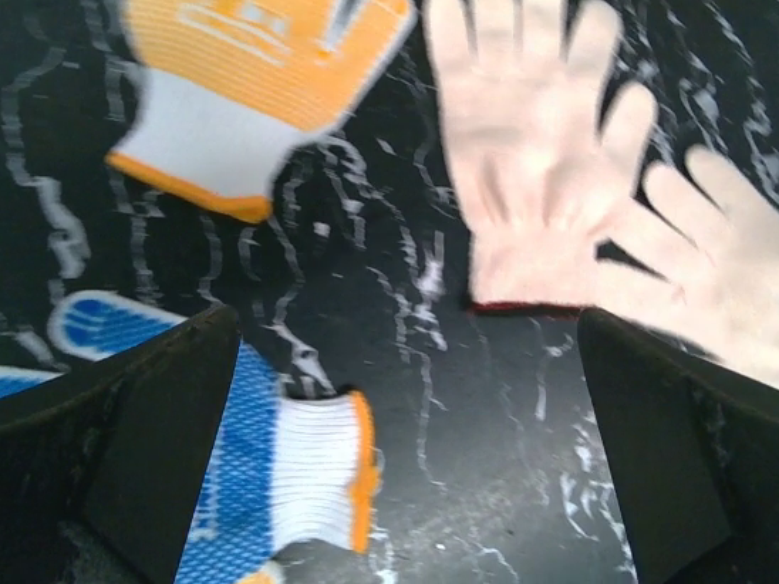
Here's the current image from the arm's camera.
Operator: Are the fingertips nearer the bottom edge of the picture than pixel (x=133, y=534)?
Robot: no
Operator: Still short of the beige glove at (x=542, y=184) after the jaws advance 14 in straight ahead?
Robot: no
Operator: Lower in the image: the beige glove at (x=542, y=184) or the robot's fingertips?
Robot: the robot's fingertips
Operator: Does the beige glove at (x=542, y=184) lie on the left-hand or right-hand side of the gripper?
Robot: right
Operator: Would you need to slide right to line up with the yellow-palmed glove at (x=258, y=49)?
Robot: no
